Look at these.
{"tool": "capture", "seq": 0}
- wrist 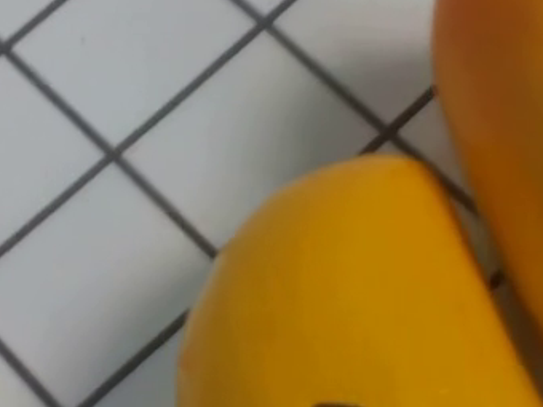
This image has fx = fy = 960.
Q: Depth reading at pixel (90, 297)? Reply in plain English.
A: 217 millimetres from the camera.
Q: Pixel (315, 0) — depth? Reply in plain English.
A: 239 millimetres from the camera.
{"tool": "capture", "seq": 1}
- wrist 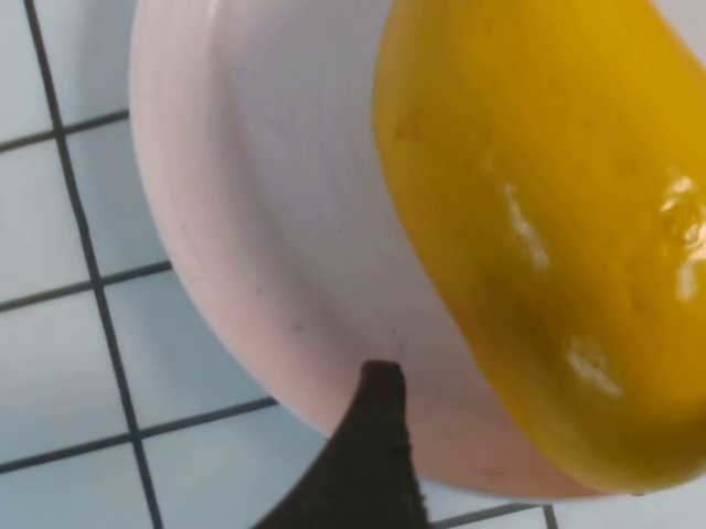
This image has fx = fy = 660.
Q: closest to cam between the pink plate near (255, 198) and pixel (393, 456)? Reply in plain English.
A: Pixel (393, 456).
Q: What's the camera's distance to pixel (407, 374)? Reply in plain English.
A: It's 169 millimetres away.
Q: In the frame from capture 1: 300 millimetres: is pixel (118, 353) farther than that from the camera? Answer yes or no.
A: No.
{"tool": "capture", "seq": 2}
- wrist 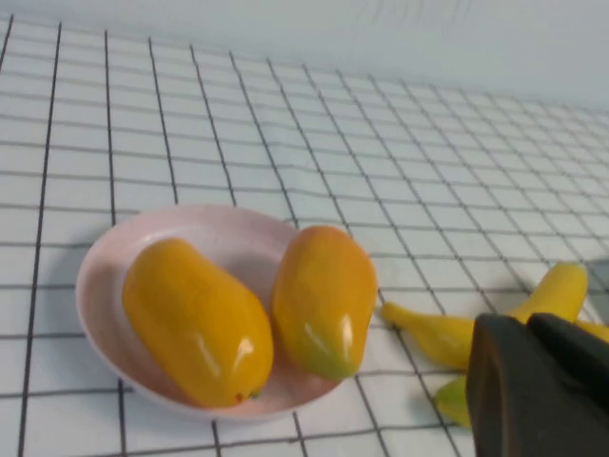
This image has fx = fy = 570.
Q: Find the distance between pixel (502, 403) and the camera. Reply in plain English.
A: It's roughly 80 millimetres from the lens.
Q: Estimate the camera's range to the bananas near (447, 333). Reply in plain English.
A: I'd estimate 381 millimetres.
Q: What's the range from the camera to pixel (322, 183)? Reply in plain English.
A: 524 millimetres, roughly.
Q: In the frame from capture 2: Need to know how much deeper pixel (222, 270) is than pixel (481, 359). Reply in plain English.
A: 236 millimetres more distance.
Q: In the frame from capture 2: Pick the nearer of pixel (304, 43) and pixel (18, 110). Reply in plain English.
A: Pixel (18, 110), by the look of it.
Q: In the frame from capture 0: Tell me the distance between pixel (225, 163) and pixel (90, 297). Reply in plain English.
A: That's roughly 44 millimetres.
